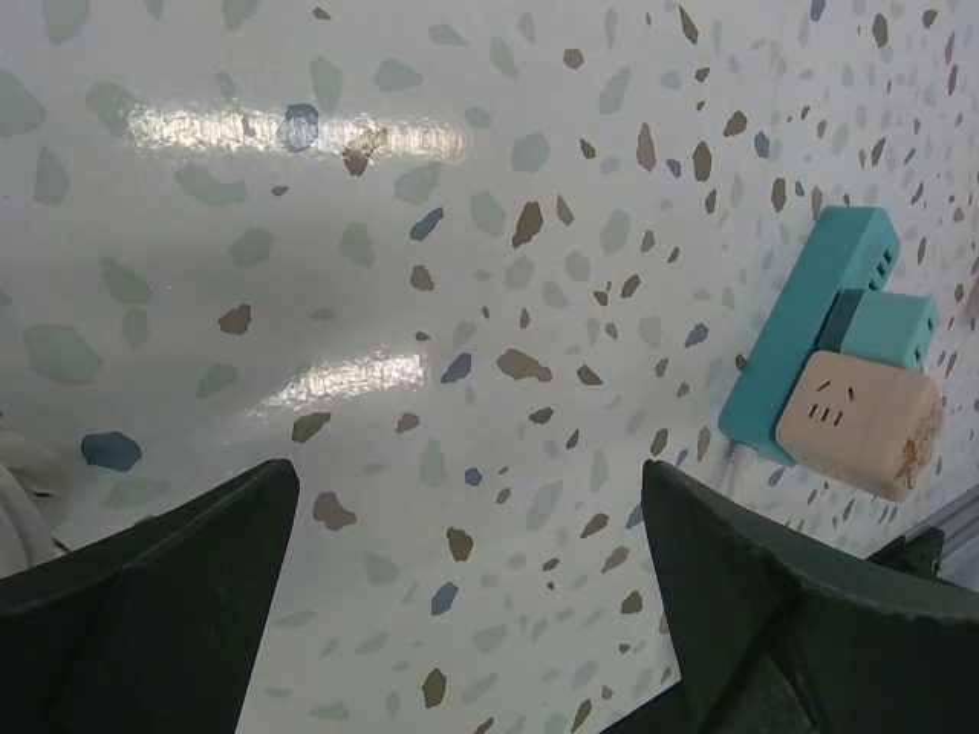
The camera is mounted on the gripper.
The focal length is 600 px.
If I crop the image to keep only what lies left of the gripper, will the smaller teal adapter at (891, 331) still be in the crop?
no

From the camera's view, which way should the gripper move to reach the pale pink plug at (854, 427): right or left?
right

Should someone push the smaller teal adapter at (891, 331) rightward, as the camera sees it, to bring it within the gripper's reach?
no

